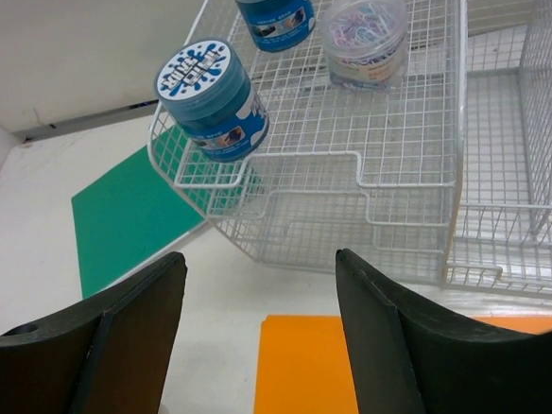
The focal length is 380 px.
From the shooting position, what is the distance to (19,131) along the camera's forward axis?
86.0cm

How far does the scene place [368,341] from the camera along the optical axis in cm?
10.1

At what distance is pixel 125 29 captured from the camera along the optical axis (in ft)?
2.00

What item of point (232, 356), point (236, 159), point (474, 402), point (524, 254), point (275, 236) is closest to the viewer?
point (474, 402)

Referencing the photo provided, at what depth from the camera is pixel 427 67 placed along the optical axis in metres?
0.54

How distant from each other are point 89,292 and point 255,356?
28.2 cm

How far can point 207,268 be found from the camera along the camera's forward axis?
50.9 cm

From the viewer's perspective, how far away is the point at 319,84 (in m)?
0.59

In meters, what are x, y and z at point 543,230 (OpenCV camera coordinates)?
(0.279, 0.024, 0.386)

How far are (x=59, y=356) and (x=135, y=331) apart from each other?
0.111ft

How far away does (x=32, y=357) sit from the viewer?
5.6 centimetres

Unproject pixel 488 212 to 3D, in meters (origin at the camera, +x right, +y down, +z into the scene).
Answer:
(0.238, 0.006, 0.417)

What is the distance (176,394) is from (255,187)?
0.942ft

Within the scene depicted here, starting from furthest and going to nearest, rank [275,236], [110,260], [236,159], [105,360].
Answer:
[110,260]
[275,236]
[236,159]
[105,360]

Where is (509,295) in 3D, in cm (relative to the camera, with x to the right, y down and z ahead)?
(23.4, 8.9, 37.1)

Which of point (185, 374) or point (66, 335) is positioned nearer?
point (66, 335)

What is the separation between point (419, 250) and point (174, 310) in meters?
0.35

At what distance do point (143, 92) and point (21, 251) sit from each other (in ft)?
1.22

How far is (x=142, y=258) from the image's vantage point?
0.54m

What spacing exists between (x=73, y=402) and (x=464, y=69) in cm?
22.8

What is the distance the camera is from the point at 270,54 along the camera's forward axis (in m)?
0.35

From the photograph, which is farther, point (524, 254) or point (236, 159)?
point (524, 254)

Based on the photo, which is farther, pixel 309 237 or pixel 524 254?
pixel 309 237
